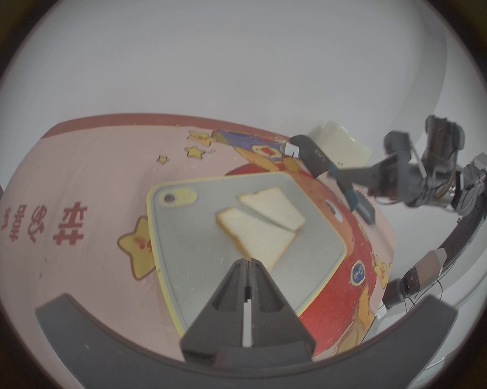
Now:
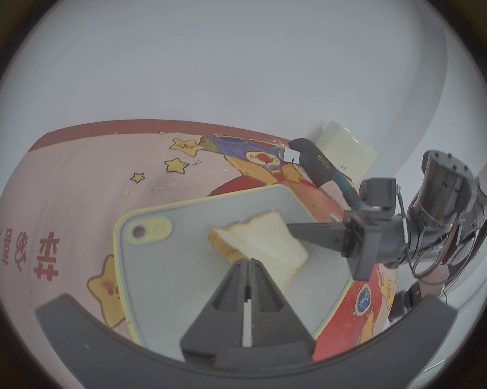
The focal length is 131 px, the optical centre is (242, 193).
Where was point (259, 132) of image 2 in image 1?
[262, 129]
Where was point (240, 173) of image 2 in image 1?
[248, 161]
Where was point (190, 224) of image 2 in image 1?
[211, 194]
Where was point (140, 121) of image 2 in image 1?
[155, 115]
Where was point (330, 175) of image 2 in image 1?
[326, 166]
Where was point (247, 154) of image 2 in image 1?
[253, 147]
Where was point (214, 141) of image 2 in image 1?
[224, 135]
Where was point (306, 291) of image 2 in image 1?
[305, 253]
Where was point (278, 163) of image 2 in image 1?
[279, 156]
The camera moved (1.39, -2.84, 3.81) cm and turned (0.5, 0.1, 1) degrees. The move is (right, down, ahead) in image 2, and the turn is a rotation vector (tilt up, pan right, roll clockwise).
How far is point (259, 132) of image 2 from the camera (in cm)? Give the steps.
In image 1: (262, 129)
Lens distortion: small
Without the rotation = (262, 129) rotated by (-0.5, -0.1, -1) degrees = (261, 130)
Parallax in x = 261 - 259 = 2 px, too small to triangulate
Depth by eye ≈ 43.5 cm
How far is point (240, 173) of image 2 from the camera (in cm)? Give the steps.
In image 1: (248, 161)
Lens distortion: small
Without the rotation = (248, 161) rotated by (-0.5, -0.1, -1) degrees = (247, 162)
Parallax in y = 162 - 173 = -11 px
Pixels from centre = 162 - 193 = -31 px
Depth = (focal length × move down - pixels from centre × move ahead) / parallax = (131 × (-2.84) - (-31) × 3.81) / (-11) = (-372.04 - (-118.11)) / (-11) = -253.93 / (-11) = 23.1 cm
